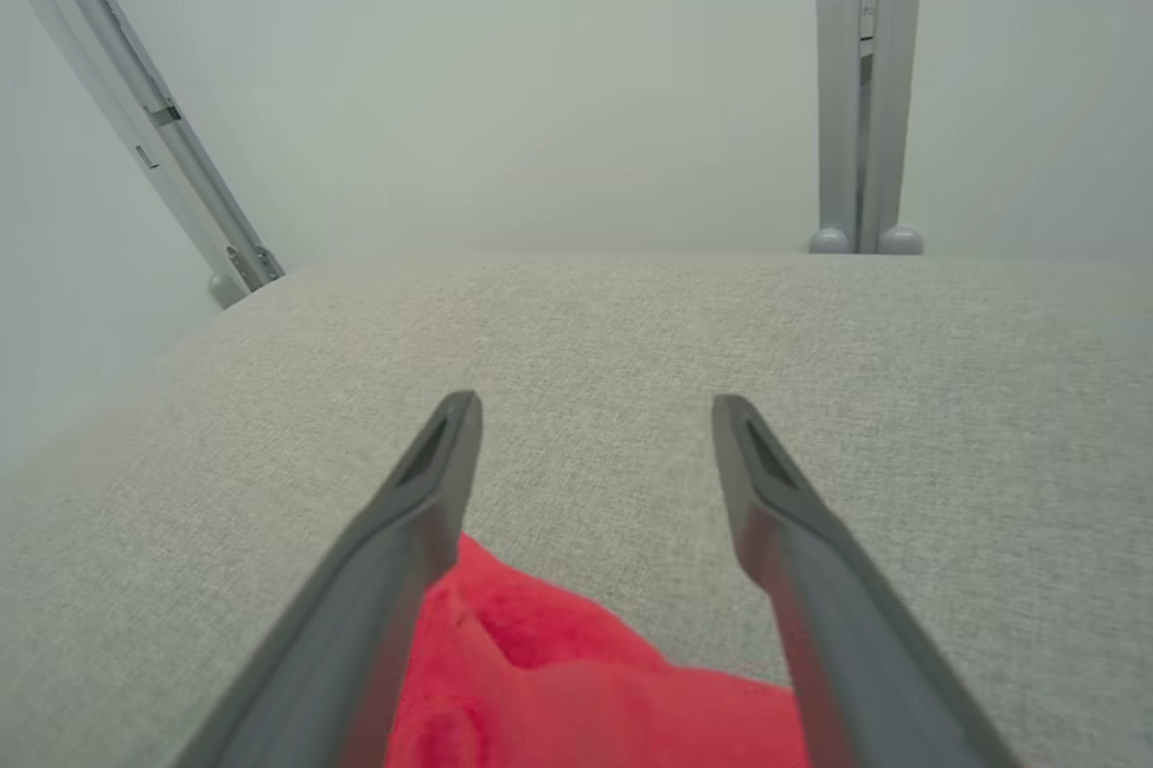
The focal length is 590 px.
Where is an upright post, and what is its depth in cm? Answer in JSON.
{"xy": [866, 91], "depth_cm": 52.8}
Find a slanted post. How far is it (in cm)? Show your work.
Position in the image: (160, 139)
Edge pixels: (111, 122), (165, 87)
Size in pixels = sqrt((165 - 111)**2 + (122 - 87)**2) = 64 px
Real size ~ 9.3 cm
Distance = focal length * real size / size in pixels = 590 * 9.3 / 64 = 85.7 cm
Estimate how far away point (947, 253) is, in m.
0.581
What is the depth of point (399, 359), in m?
0.357
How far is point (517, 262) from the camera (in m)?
0.439
